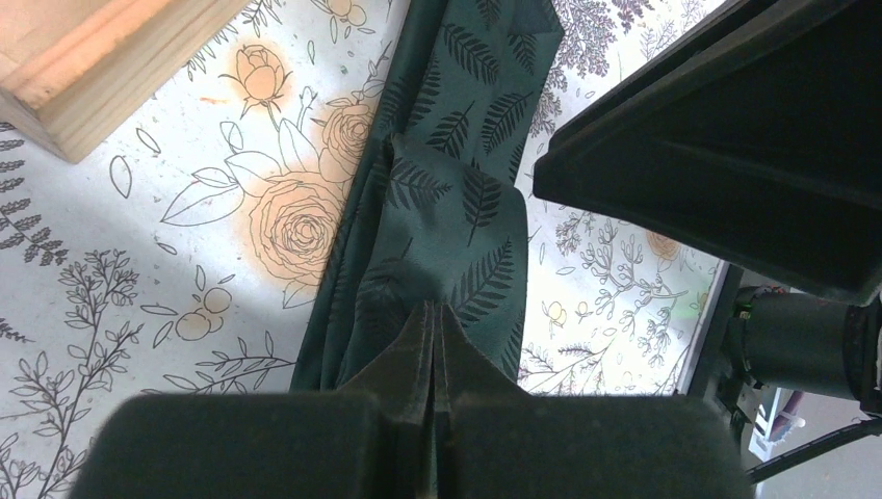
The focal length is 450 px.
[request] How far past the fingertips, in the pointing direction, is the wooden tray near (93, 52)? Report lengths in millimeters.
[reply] 8
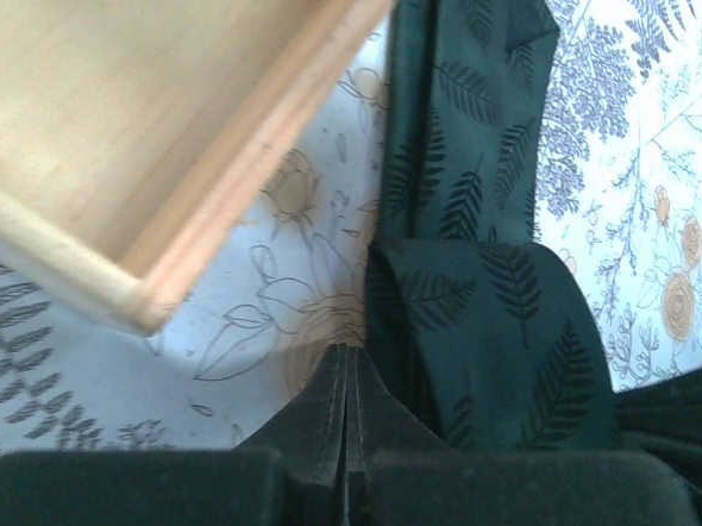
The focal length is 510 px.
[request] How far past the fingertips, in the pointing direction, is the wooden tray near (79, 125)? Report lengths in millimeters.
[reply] 19
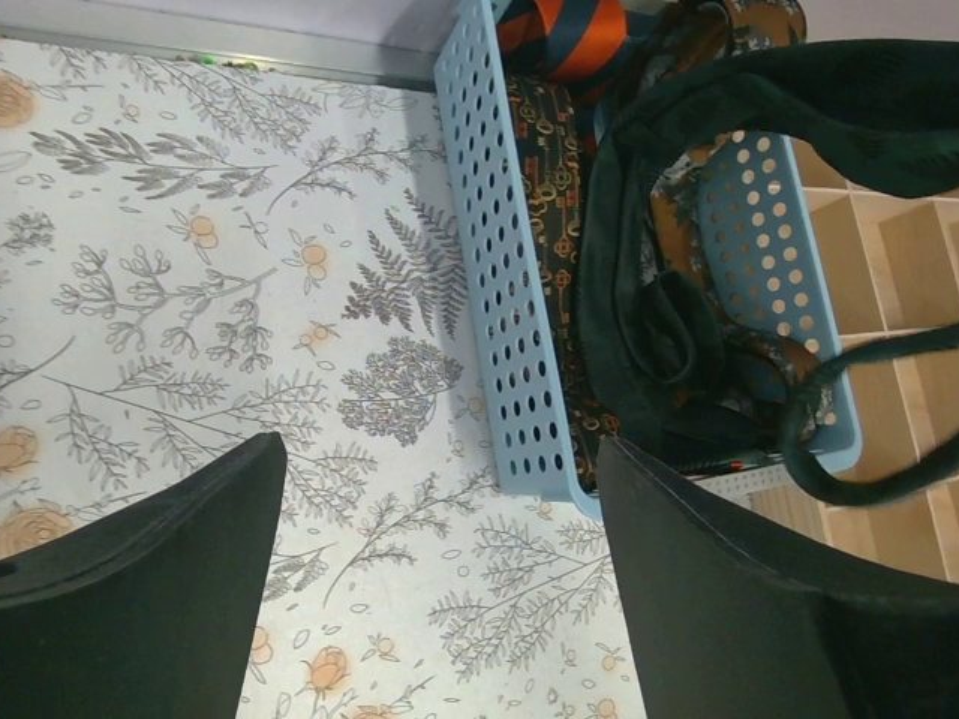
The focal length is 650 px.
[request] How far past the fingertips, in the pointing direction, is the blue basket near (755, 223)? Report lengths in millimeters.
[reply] 260
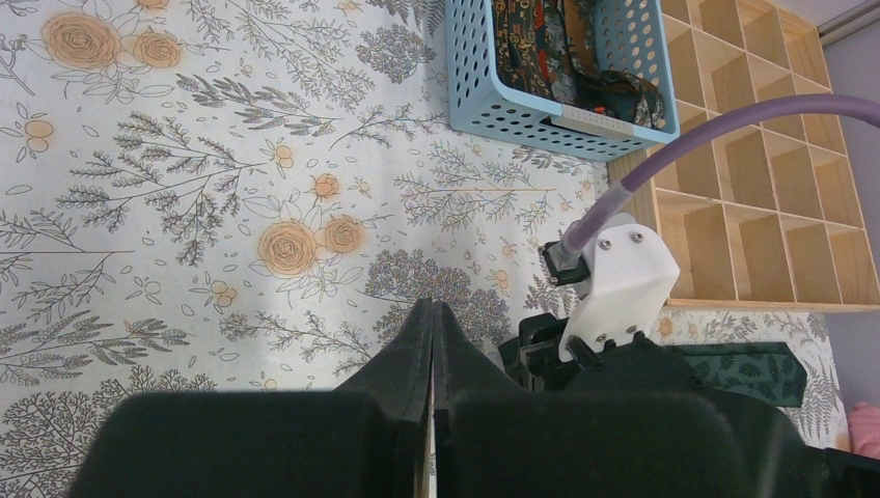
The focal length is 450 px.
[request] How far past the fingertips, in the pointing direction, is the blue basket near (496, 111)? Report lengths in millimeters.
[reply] 236
